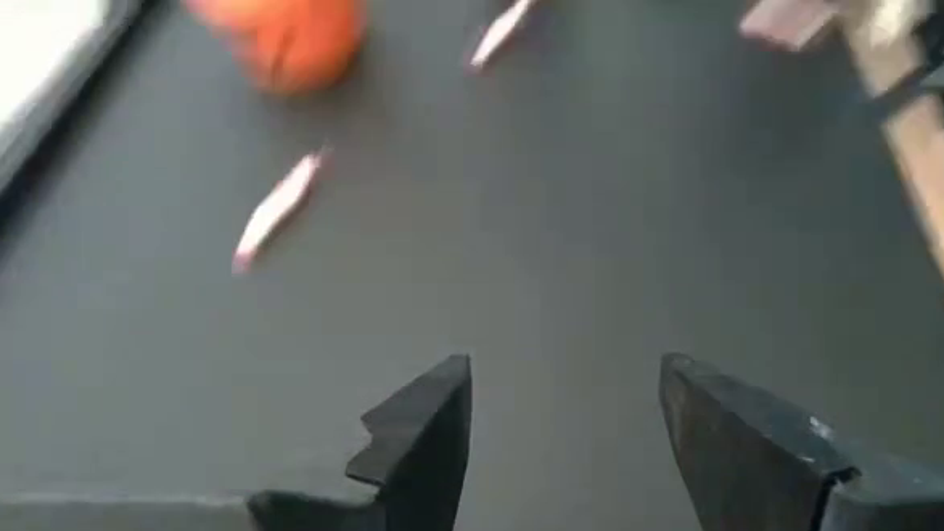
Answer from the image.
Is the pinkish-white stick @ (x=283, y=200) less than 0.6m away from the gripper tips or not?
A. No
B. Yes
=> B. Yes
